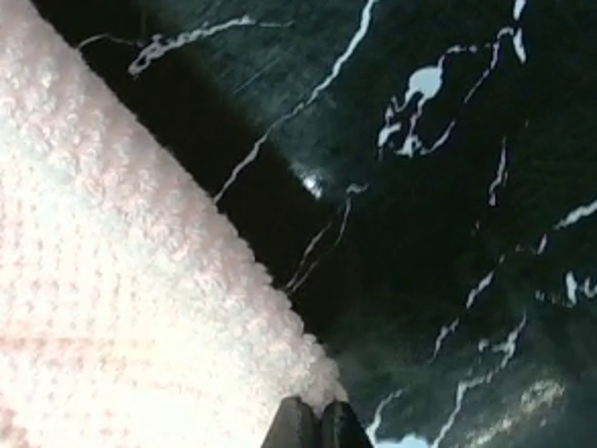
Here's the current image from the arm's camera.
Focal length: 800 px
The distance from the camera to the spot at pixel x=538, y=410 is 0.173 m.
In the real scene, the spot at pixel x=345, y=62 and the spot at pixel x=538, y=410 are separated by 0.086 m, point to point.
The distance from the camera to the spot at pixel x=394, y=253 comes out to 0.170 m.
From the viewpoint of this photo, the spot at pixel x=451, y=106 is 0.162 m away.
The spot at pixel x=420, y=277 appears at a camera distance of 0.170 m.
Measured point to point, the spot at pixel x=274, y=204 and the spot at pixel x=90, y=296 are 0.046 m apart.
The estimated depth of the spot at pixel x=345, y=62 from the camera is 0.164 m.
